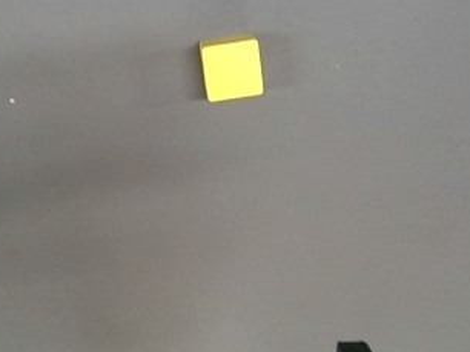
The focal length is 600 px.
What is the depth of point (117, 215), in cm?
60.3
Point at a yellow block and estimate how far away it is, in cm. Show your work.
Pixel: (231, 59)
Edge pixels: (227, 36), (237, 97)
Size in the image = sqrt((237 - 227)^2 + (97 - 36)^2) = 62 px
True size: about 5.3 cm
Distance from the camera = focal length * true size / size in the image = 600 * 5.3 / 62 = 51.3 cm
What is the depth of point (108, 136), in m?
0.578
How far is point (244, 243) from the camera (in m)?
0.616
